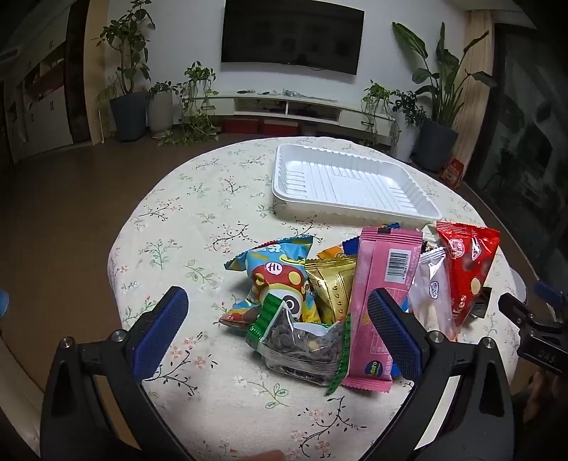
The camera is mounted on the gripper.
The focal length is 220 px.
what's the real distance pixel 319,302 to pixel 433,87
8.4 ft
Tell which is farther away: pixel 342,353 or pixel 267,76.
Pixel 267,76
Say the depth of pixel 433,87.
4.9 ft
What is the true 3D distance from pixel 267,76 to pixel 203,131?
2.8 ft
